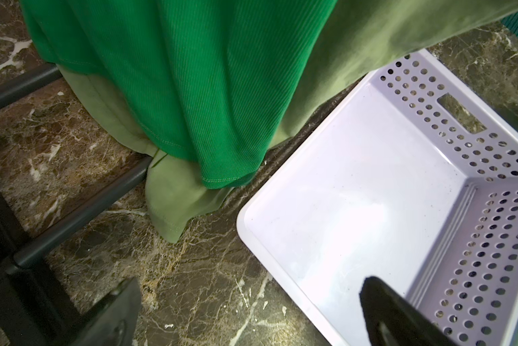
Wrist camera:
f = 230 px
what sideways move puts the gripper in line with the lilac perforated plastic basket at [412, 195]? right 9 in
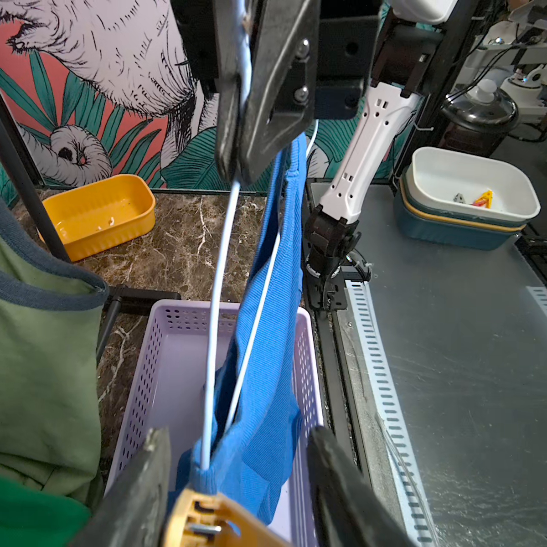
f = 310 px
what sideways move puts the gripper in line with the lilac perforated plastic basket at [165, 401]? left 4 in
